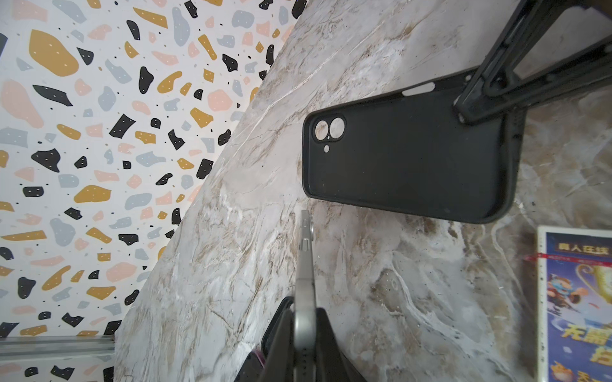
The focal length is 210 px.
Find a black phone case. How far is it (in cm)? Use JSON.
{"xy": [409, 161], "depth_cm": 14.2}
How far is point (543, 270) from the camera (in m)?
0.136
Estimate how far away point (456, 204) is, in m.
0.122
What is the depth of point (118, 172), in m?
0.500
